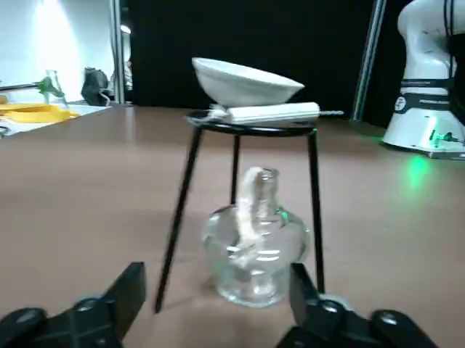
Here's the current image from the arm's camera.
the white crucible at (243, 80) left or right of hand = Right
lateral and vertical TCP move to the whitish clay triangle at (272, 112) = 3 centimeters to the right, 9 centimeters up
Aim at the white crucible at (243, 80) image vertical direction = Up
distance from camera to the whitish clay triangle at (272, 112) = 15 centimeters
